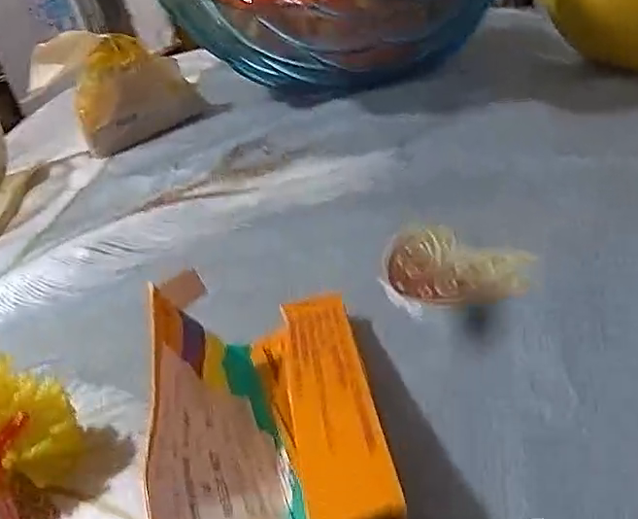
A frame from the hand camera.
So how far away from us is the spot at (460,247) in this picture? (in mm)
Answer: 217 mm
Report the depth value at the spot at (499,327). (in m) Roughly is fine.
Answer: 0.18 m
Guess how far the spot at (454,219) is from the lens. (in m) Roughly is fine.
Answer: 0.23 m
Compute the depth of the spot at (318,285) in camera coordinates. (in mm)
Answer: 217 mm
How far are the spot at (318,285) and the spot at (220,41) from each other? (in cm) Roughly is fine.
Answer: 25 cm
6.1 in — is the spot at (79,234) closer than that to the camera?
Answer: no
